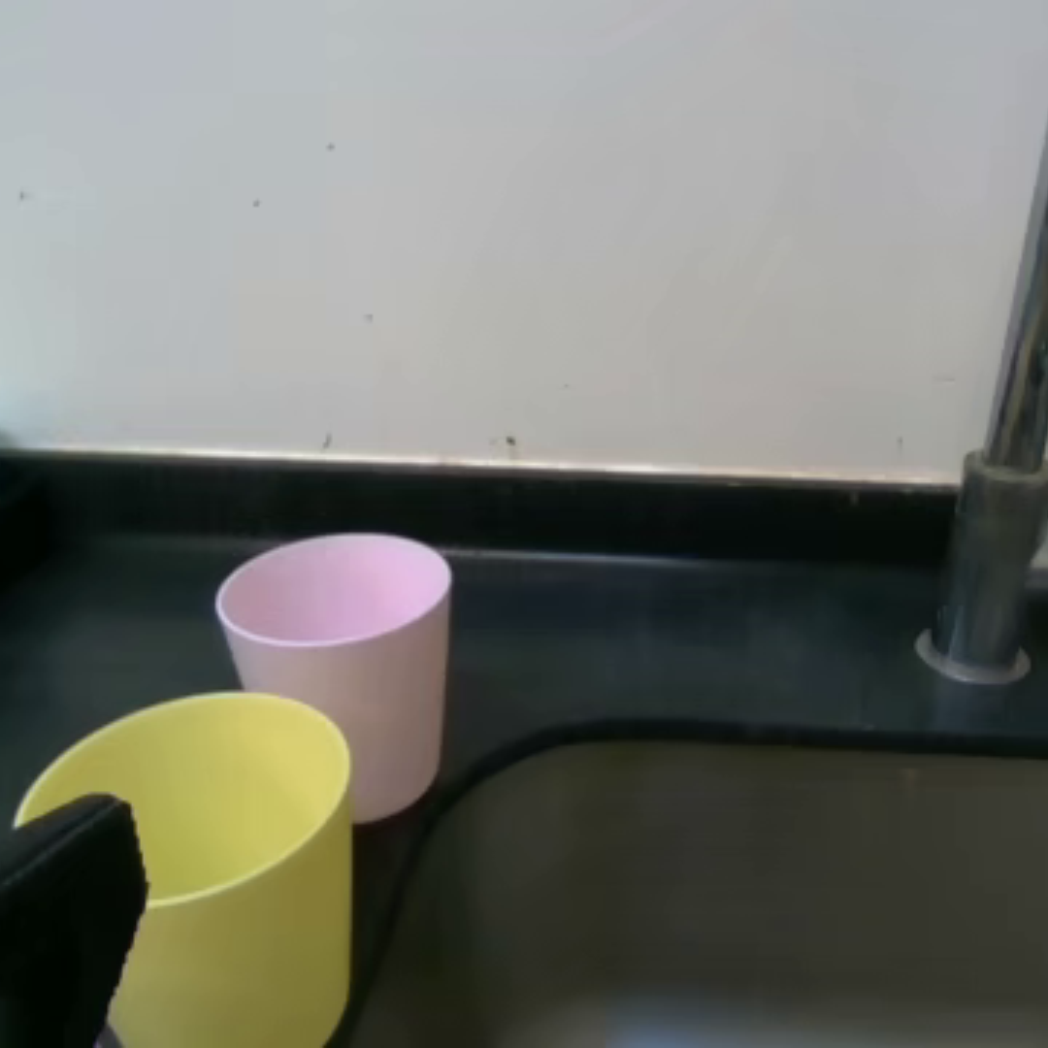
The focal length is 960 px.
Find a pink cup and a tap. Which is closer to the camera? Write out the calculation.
Pink cup: at (336, 601), depth ≈ 35.7 cm
Tap: at (1023, 551), depth ≈ 40.1 cm
Depths: 35.7 < 40.1
Closer to the camera: pink cup
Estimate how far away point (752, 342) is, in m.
0.479
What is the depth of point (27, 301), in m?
0.498
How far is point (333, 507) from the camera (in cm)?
51.9
